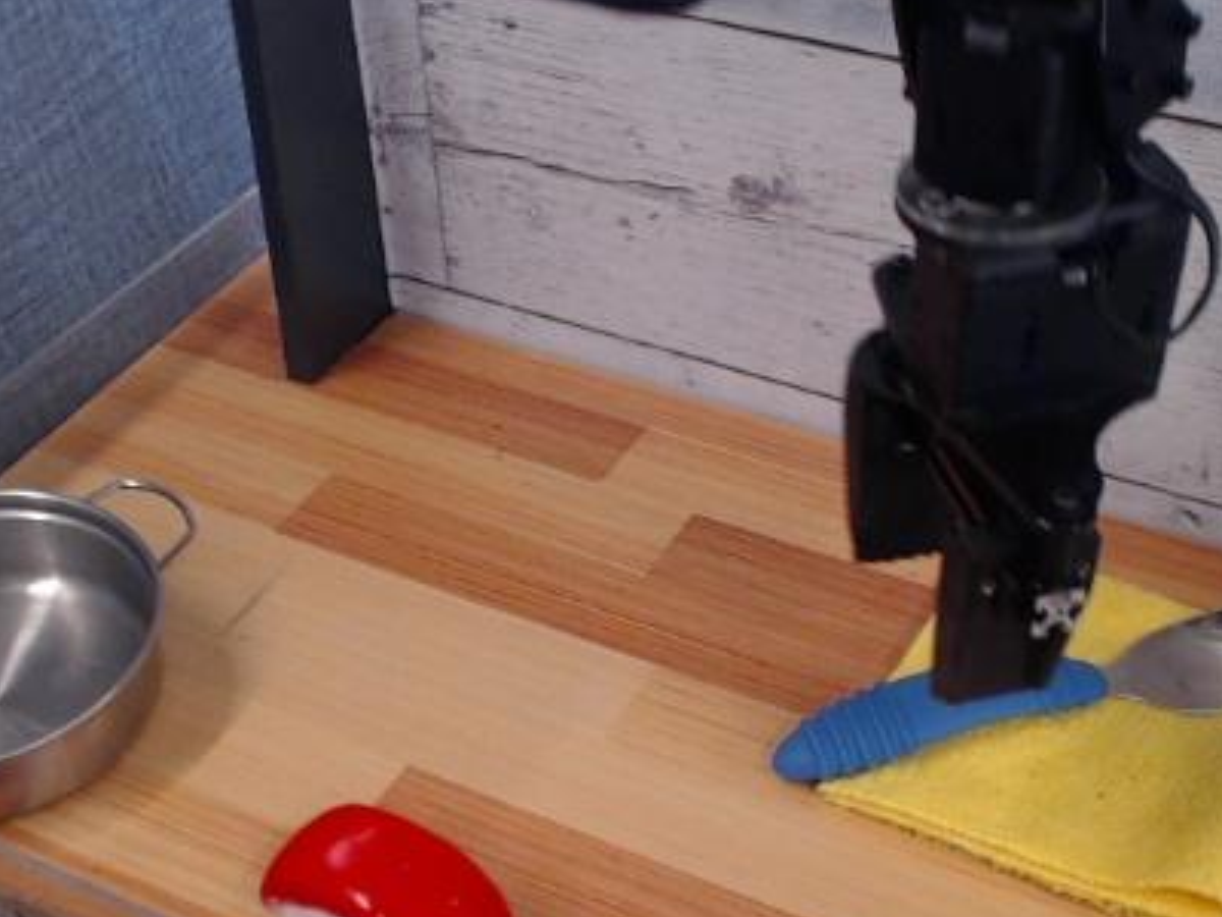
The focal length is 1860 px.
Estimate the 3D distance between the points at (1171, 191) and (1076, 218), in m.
0.03
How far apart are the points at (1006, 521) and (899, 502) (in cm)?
7.0
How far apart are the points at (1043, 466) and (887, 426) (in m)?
0.07
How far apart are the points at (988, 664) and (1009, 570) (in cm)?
3.5
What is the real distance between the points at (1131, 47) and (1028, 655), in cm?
12.9
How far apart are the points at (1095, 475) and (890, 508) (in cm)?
8.4
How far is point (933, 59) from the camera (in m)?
0.33
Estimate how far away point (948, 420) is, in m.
0.38
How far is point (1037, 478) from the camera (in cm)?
36.0
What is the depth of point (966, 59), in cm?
33.0
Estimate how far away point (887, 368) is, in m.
0.41
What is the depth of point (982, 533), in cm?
37.1
